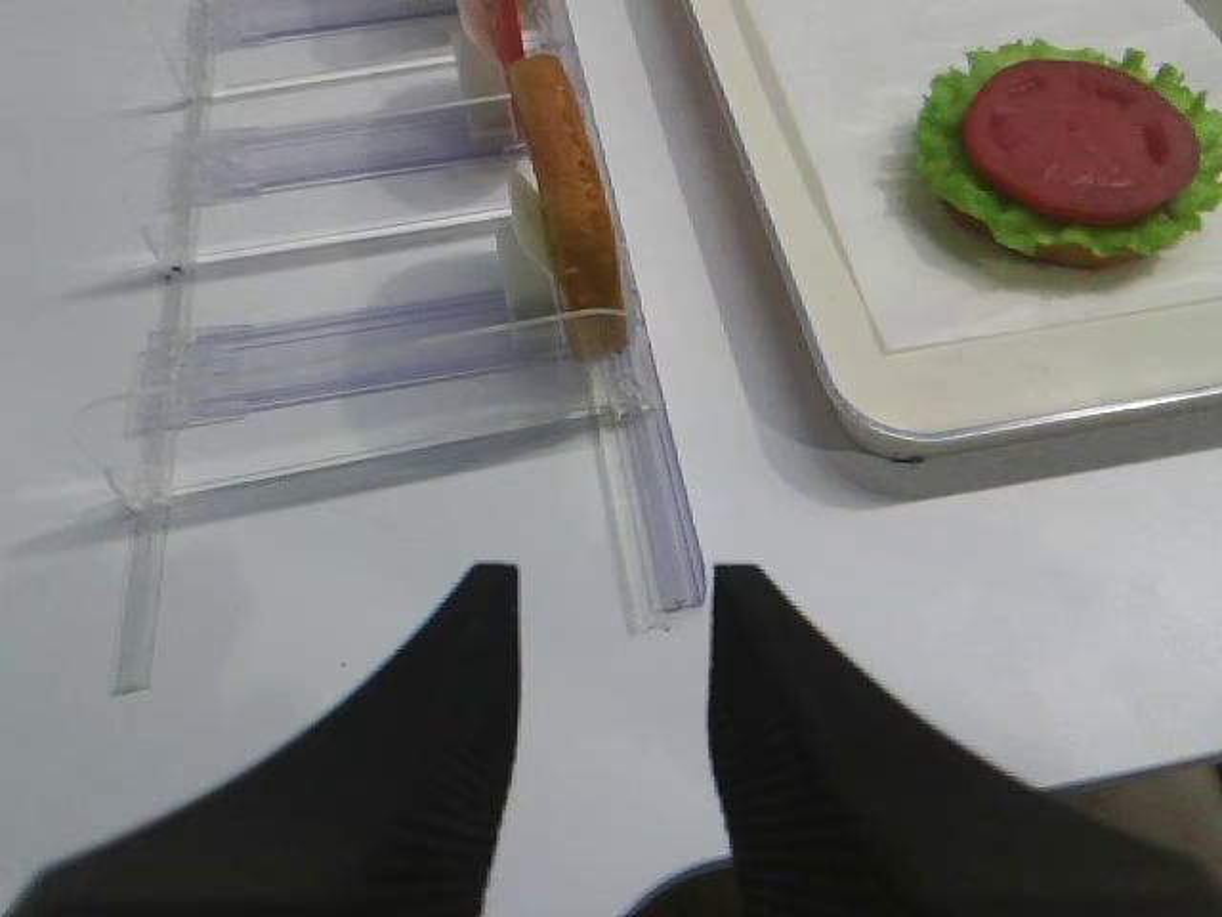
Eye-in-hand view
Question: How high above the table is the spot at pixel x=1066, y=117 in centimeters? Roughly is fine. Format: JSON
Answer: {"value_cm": 3}

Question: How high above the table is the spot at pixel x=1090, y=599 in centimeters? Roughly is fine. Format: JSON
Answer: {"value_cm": 0}

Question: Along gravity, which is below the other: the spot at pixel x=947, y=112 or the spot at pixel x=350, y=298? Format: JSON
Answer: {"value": "spot at pixel x=350, y=298"}

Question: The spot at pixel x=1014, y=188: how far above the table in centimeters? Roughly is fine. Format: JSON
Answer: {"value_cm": 3}

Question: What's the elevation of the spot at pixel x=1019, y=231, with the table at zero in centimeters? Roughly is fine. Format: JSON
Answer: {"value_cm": 2}

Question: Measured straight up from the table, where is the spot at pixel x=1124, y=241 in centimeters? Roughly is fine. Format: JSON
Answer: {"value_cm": 2}

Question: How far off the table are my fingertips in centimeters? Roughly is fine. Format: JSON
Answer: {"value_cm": 16}

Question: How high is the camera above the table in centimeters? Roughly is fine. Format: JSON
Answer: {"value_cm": 28}

